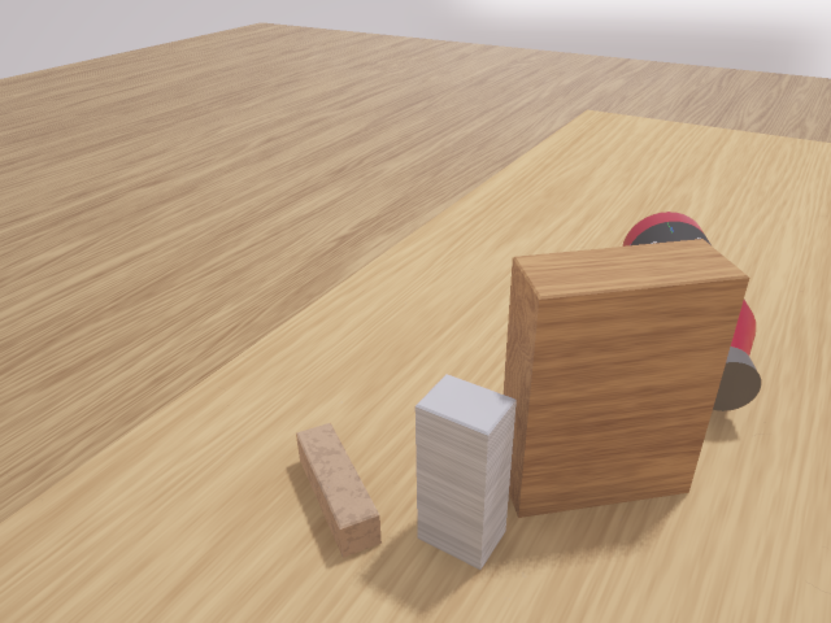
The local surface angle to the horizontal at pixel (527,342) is 90 deg.
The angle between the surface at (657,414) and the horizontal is 90 deg.
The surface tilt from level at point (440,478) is 90 deg.
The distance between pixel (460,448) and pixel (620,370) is 6.9 cm.
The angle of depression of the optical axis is 32 deg.
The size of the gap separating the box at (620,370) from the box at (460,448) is 1.0 cm.
